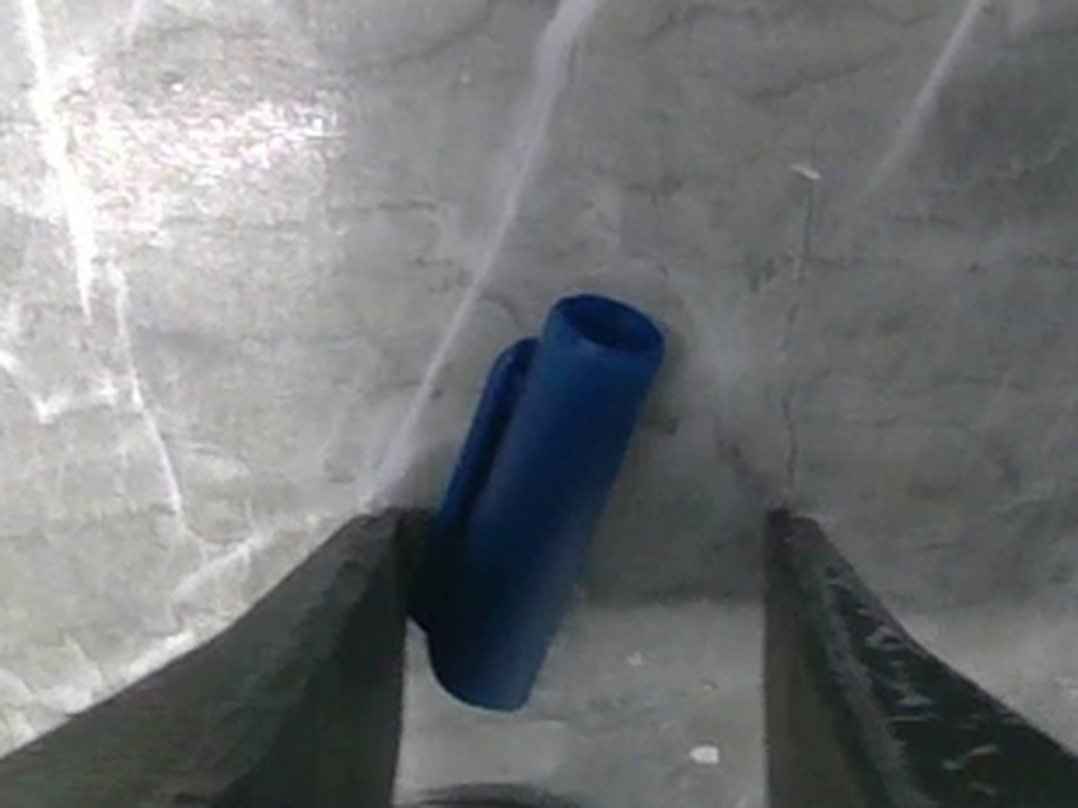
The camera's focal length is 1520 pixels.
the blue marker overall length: 0.042 meters
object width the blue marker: 0.014 meters
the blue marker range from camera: 0.135 meters
